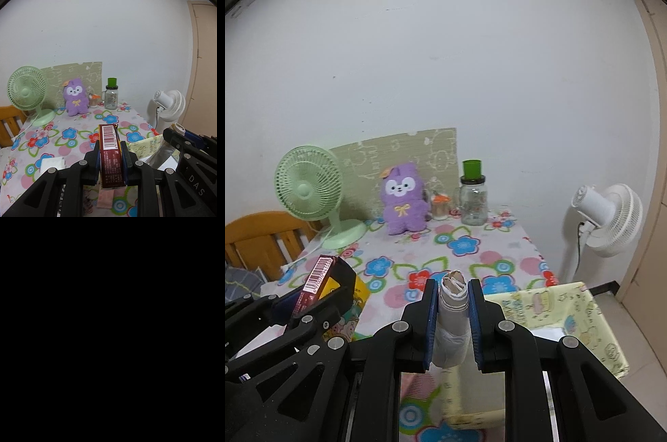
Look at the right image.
Tell me how far into the scene the spot at pixel x=323, y=299 sits, measured from the camera. Give it in centimeters. Format: JSON

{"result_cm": 10.9}

Compare the spot at pixel x=623, y=190 with the spot at pixel x=613, y=276: which one is closer to the camera? Format: JSON

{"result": "spot at pixel x=623, y=190"}

I'd like the distance from the camera to the purple plush toy located at x=404, y=200. Give it in centimeters. Format: JSON

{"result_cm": 60.5}

The open yellow cartoon-print bag located at x=566, y=313 closer than 12 centimetres to the lens? Format: JSON

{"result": false}

